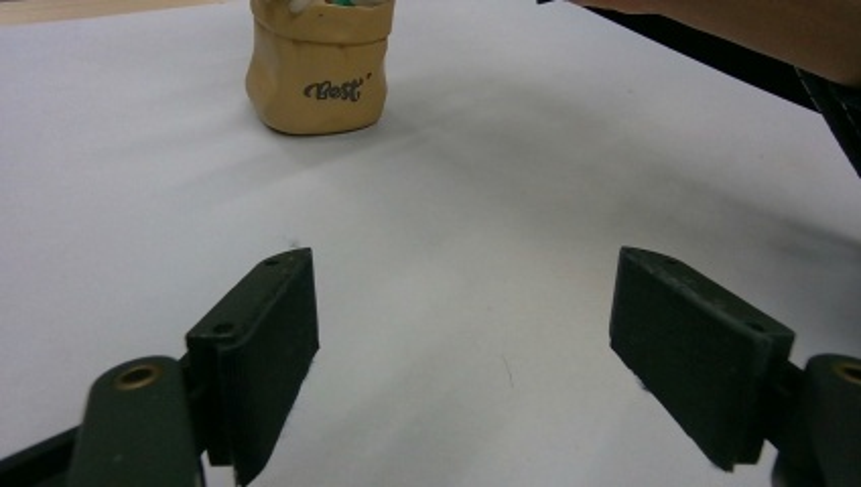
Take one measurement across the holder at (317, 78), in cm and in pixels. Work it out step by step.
True size ≈ 7.6 cm
Opposite edges: (248, 67), (384, 67)
Size in pixels = 384 − 248 = 136 px
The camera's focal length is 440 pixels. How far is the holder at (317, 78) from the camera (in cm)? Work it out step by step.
Distance = focal length × true size ÷ size in pixels = 440 × 7.6 ÷ 136 = 24.6 cm
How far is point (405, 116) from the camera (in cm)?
30.2
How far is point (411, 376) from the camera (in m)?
0.171
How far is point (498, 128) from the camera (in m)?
0.312
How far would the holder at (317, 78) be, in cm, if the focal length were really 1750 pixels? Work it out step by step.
Distance = focal length × true size ÷ size in pixels = 1750 × 7.6 ÷ 136 = 97.8 cm
